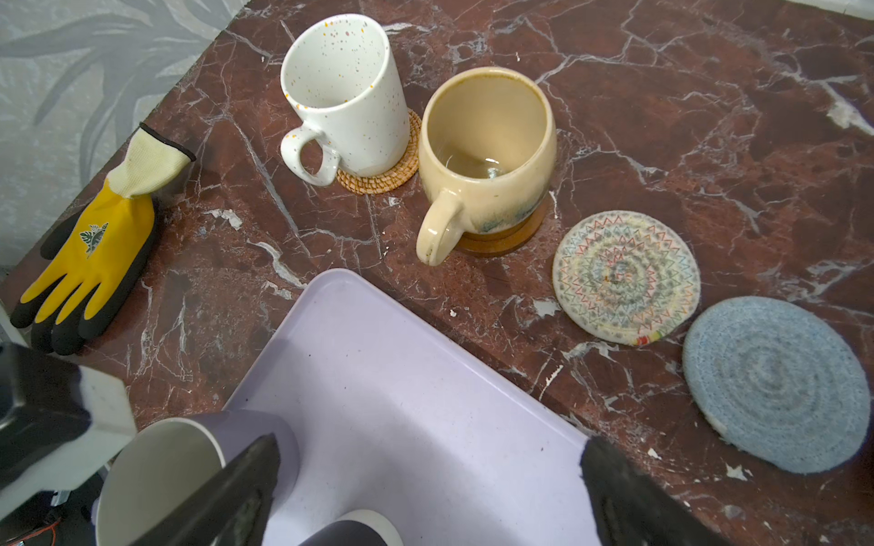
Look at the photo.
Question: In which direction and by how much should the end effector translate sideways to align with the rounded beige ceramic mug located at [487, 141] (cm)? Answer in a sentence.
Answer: The horizontal offset in the image from the tool tip to the rounded beige ceramic mug located at [487, 141] is 5.0 cm right.

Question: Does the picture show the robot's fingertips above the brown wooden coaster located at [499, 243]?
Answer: No.

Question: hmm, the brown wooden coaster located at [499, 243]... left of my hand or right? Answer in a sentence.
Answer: To bring the tool in line with the brown wooden coaster located at [499, 243], nudge it right.

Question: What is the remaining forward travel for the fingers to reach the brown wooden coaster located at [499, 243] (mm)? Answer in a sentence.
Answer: In the gripper's forward direction, the gap from the tips to the brown wooden coaster located at [499, 243] measures 190 mm.

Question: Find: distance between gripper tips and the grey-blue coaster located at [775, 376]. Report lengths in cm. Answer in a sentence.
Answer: Measured from the fingertips, the grey-blue coaster located at [775, 376] is 27.0 cm away.

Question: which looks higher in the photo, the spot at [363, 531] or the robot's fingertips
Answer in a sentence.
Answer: In the photo, the robot's fingertips appear higher than the spot at [363, 531].

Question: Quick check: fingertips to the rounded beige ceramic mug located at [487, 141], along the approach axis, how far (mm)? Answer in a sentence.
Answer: Projected onto the approach axis, the distance from the fingertips to the rounded beige ceramic mug located at [487, 141] comes to 225 mm.

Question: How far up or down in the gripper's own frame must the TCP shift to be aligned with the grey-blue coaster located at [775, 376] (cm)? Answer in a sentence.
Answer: The gripper's vertical error to the grey-blue coaster located at [775, 376], expressed in its own frame, is 6.6 cm down.

